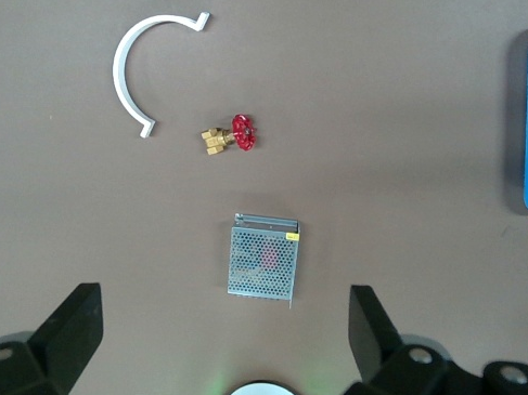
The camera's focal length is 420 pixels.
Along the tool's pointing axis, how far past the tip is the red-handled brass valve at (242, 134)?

about 0.420 meters

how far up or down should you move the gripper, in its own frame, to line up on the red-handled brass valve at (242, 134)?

0.046 meters up

